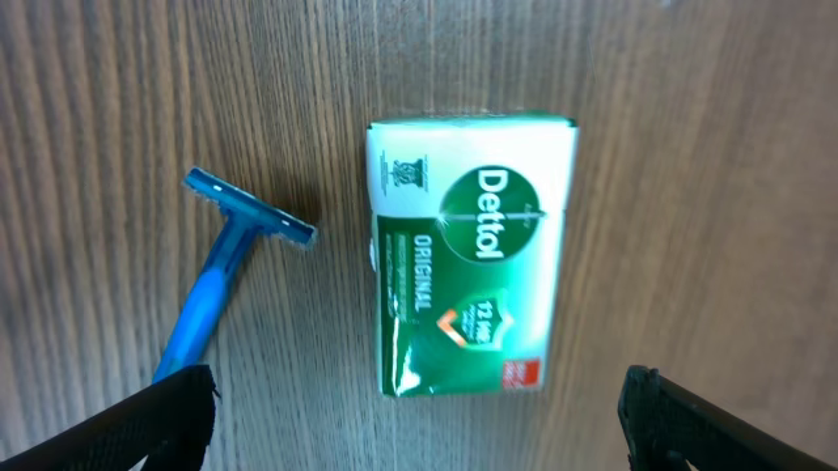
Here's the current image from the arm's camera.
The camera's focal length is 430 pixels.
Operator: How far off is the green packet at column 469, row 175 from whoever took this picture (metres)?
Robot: 0.114 m
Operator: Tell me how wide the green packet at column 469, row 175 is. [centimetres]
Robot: 5.5 cm
